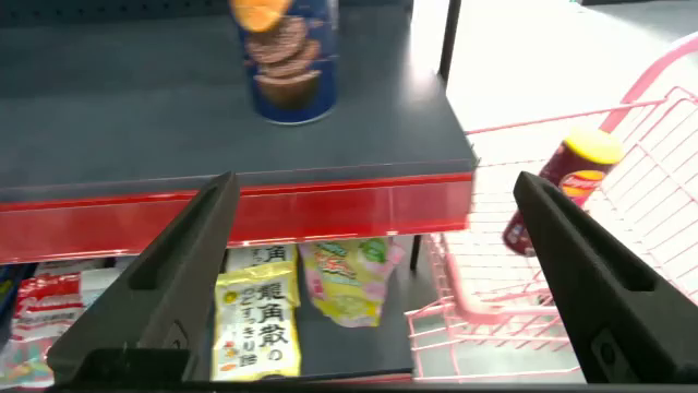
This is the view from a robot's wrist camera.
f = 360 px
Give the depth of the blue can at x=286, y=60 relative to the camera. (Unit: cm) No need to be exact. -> 21 centimeters.
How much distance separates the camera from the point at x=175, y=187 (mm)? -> Maybe 214 millimeters.
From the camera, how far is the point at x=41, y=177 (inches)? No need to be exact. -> Roughly 9 inches.
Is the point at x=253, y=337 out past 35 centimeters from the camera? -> Yep.
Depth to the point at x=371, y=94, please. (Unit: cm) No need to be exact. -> 27 centimeters from the camera.
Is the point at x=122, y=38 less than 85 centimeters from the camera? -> Yep.
